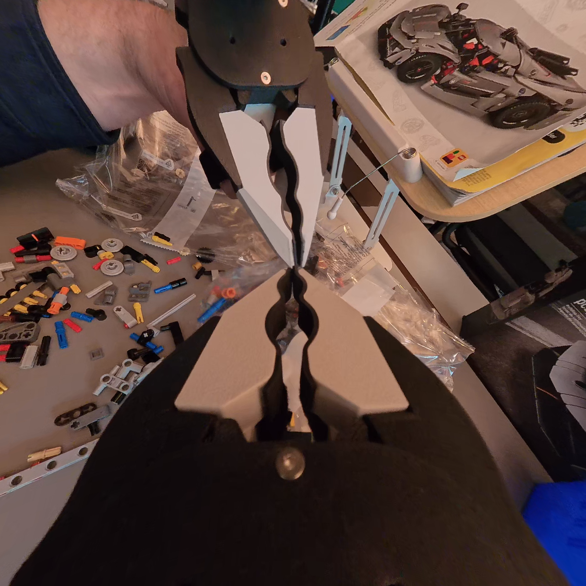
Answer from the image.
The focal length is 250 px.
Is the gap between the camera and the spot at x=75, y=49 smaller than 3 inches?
No
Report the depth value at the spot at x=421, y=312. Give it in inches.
Around 12.7 inches
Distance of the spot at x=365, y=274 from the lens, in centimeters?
Around 30.3 centimeters
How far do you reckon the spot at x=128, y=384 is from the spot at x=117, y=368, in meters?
Around 0.017 meters
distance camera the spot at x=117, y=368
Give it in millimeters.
Around 202 millimeters
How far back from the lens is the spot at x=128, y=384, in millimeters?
Around 198 millimeters
